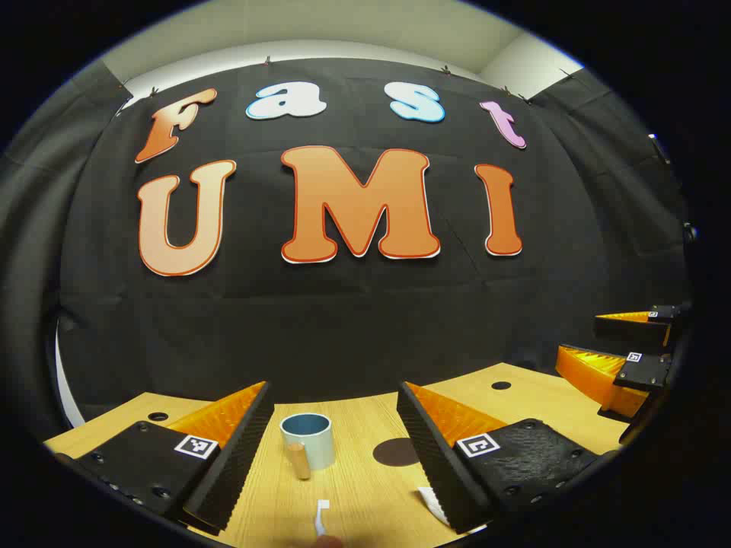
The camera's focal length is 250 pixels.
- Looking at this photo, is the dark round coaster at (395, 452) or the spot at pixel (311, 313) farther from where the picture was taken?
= spot at pixel (311, 313)
